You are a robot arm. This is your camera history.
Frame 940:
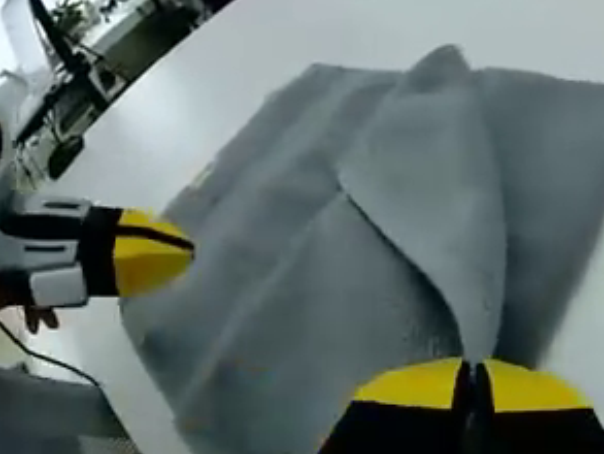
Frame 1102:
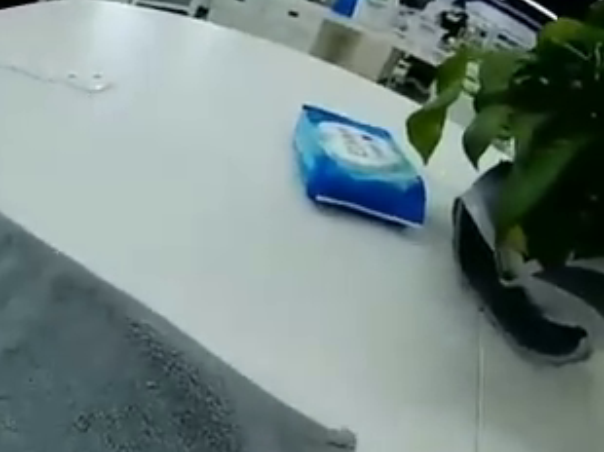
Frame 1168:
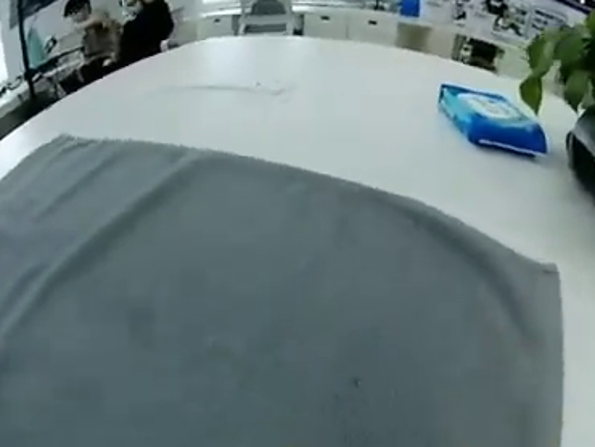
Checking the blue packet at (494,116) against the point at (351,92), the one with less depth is the blue packet at (494,116).
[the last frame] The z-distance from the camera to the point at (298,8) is 2460 millimeters.
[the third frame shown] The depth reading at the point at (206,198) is 276 millimeters.
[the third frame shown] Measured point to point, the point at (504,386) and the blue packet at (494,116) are 341 millimeters apart.
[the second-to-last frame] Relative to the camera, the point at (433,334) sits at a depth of 259 millimeters.
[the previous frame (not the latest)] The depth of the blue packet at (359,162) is 358 millimeters.
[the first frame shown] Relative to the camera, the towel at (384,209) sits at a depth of 264 millimeters.
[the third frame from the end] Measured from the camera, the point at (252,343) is 266 millimeters away.
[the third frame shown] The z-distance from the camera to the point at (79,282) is 211 millimeters.
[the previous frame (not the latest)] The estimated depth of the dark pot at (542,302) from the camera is 251 millimeters.
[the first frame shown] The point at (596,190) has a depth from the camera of 210 millimeters.
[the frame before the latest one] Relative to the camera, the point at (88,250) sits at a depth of 221 millimeters.
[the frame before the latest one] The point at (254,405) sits 174 millimeters from the camera.
